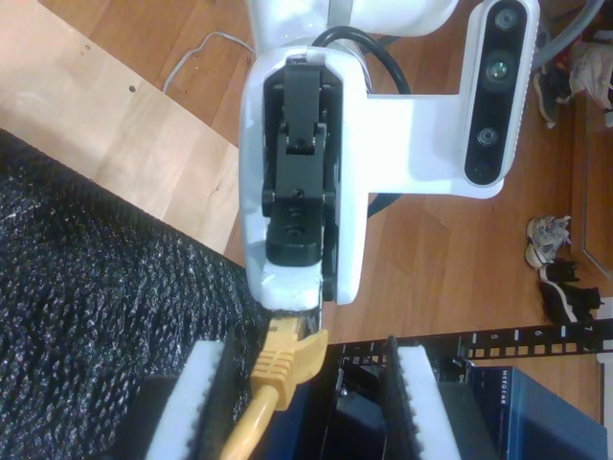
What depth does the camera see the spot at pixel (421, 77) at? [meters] about 2.534 meters
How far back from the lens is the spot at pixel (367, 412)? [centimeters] about 73.3 centimeters
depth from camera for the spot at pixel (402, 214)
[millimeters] about 2313 millimeters
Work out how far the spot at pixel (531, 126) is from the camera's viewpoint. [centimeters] about 332.1 centimeters
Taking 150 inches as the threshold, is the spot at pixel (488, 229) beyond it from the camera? nope
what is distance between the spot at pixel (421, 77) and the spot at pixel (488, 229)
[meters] about 0.782 meters
